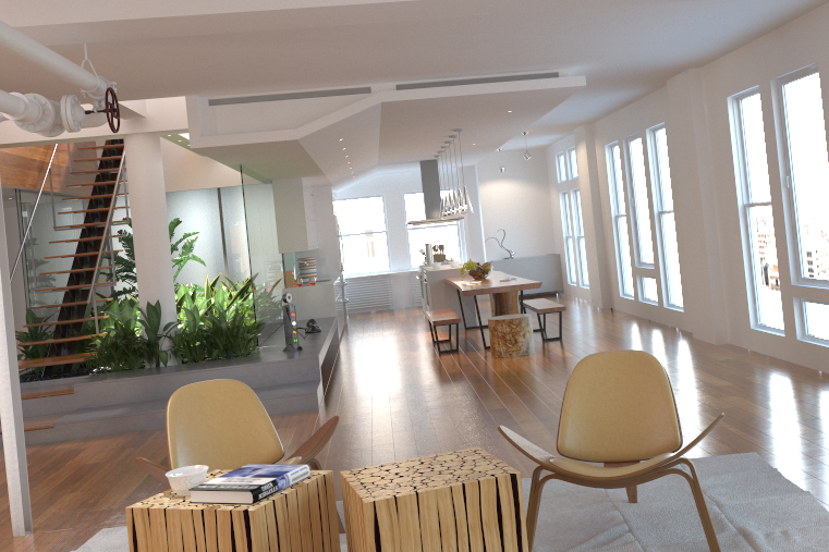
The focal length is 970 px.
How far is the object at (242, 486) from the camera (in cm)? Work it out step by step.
Endpoints: (193, 503), (305, 463)
True span ≈ 42.8 cm
Apparent span = √((305 - 193)² + (503 - 463)²) = 119 px
Depth = focal length · true span / apparent span = 970 · 42.8 / 119 = 348.9 cm
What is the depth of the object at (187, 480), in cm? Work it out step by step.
Endpoints: (165, 476), (207, 476)
True span ≈ 15.2 cm
Apparent span = 207 - 165 = 42 px
Depth = focal length · true span / apparent span = 970 · 15.2 / 42 = 351.0 cm
